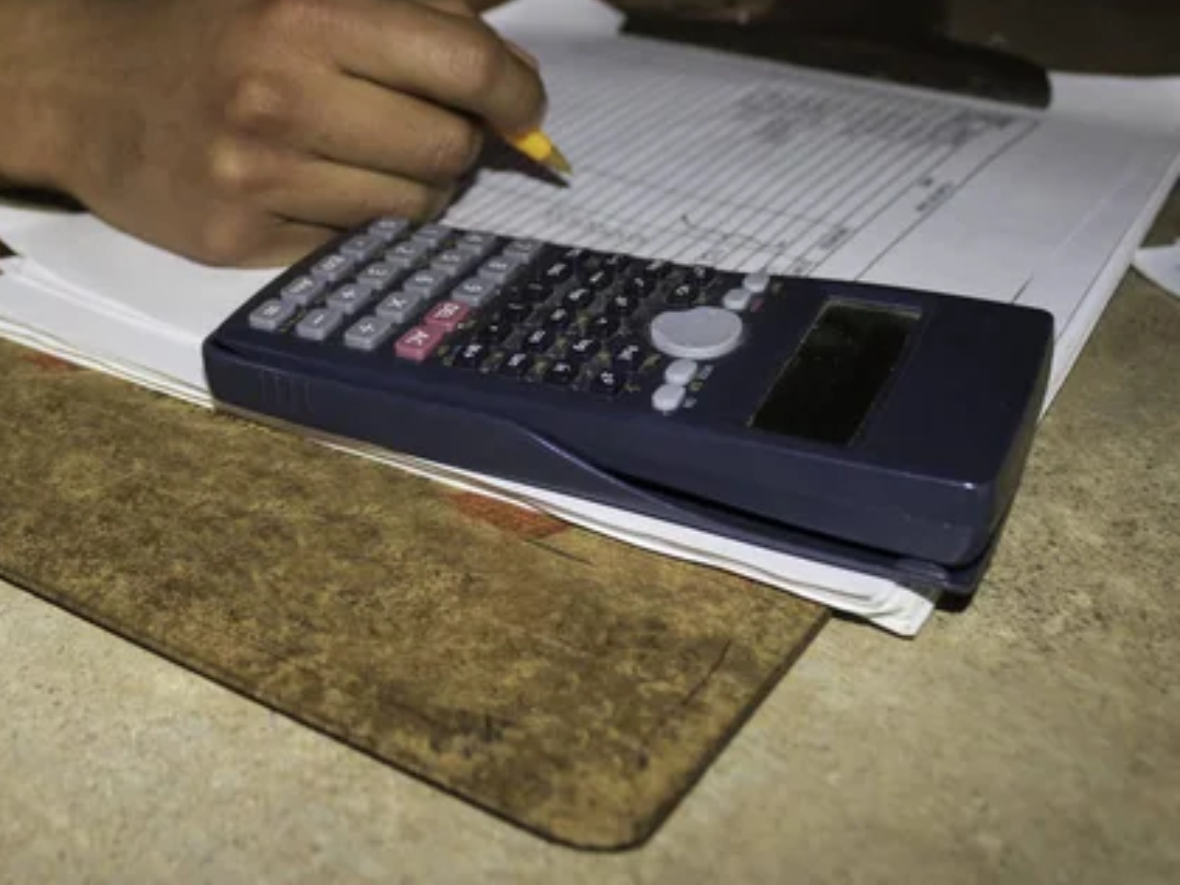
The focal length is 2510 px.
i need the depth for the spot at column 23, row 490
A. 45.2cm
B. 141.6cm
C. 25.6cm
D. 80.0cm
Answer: A.
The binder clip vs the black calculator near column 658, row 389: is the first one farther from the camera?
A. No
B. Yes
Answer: B.
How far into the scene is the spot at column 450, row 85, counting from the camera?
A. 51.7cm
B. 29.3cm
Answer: A.
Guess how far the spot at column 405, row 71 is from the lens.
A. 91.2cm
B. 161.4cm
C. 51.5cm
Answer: C.
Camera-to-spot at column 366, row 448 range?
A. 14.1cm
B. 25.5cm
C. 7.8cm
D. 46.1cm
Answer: D.
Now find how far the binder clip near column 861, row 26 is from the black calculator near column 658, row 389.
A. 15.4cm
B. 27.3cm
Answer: B.
